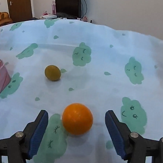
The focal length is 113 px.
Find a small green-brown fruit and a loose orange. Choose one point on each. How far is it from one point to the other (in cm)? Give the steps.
Small green-brown fruit: at (52, 72), depth ~ 18.9 cm
Loose orange: at (77, 119), depth ~ 11.4 cm
Gap across the image ~ 6.9 cm
Depth gap = 18.9 - 11.4 = 7.5 cm
Total distance = sqrt(gap across the image**2 + depth gap**2) = sqrt(6.9**2 + 7.5**2) = 10.2 cm
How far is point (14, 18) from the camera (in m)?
3.099
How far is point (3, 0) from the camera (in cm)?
244.7
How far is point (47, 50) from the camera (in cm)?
26.7
